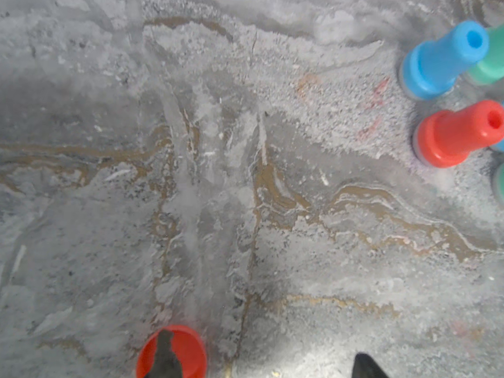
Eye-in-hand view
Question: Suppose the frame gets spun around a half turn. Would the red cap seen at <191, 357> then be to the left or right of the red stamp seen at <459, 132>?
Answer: right

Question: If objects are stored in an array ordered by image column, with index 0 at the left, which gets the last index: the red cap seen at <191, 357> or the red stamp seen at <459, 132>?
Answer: the red stamp

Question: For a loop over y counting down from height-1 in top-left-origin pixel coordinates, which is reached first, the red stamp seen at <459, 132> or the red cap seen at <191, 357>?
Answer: the red cap

